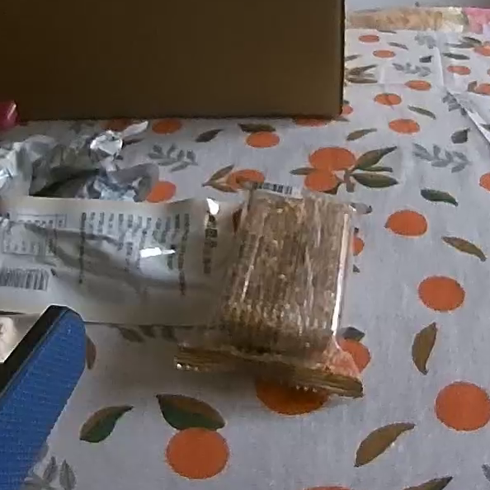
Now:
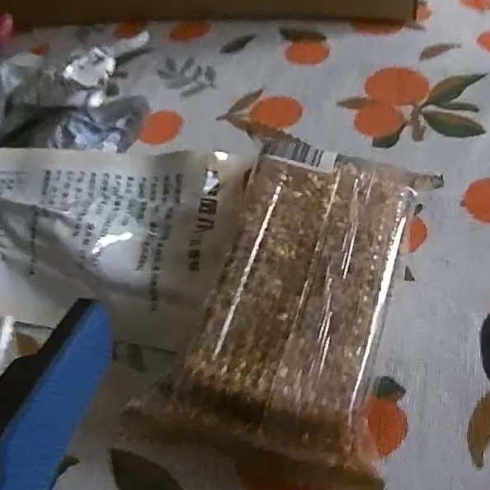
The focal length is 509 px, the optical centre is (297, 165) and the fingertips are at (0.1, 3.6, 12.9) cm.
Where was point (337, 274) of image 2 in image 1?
[313, 251]
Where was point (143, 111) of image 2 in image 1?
[152, 175]
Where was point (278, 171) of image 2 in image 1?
[264, 199]
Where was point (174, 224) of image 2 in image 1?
[189, 244]
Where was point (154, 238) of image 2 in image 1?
[176, 254]
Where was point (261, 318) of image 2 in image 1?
[267, 280]
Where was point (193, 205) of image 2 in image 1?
[200, 233]
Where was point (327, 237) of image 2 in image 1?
[302, 233]
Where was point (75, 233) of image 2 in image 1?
[119, 249]
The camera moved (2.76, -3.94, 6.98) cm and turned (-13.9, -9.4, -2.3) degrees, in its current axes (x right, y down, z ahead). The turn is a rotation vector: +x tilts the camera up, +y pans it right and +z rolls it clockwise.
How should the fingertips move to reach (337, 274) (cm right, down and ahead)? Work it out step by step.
Match in image 1: (313, 251)
Lens distortion: small
Without the rotation = (313, 251) rotated by (13.9, 9.4, 2.3) degrees = (396, 129)
Parallax in y = 129 - 274 = -145 px
Pixels from centre = 129 - 165 = -36 px
Depth = (focal length × move down - pixels from centre × move ahead) / parallax = (509 × (-3.94) - (-36) × 6.98) / (-145) = (-2005.46 - (-251.28)) / (-145) = -1754.18 / (-145) = 12.1 cm
Right of the camera = (x - centre x) × depth / focal length = (337 - 297) × 12.1 / 509 = 1.0 cm
Down from the camera = (y - centre y) × depth / focal length = (274 - 165) × 12.1 / 509 = 2.6 cm
From the fingertips = (right, down, depth) - fingertips = (1.0, 2.6, 12.1) - (0.1, 3.6, 12.9) = (0.9, -1.0, -0.8) cm
Between the fingers? maybe
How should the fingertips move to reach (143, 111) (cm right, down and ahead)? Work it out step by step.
Match in image 1: (152, 175)
Lens distortion: small
Without the rotation = (152, 175) rotated by (13.9, 9.4, 2.3) degrees = (239, 47)
Parallax in x = 239 - 143 = 96 px
Pixels from centre = 239 - 297 = -58 px
Depth = (focal length × move right - pixels from centre × move ahead) / parallax = (509 × 2.76 - (-58) × 6.98) / 96 = (1404.84 - (-404.84)) / 96 = 1809.68 / 96 = 18.9 cm
Right of the camera ≈ -5.9 cm
Down from the camera ≈ -2.1 cm
From the fingertips = (right, down, depth) - fingertips = (-5.9, -2.1, 18.9) - (0.1, 3.6, 12.9) = (-6.0, -5.7, 6.0) cm
Between the fingers? no
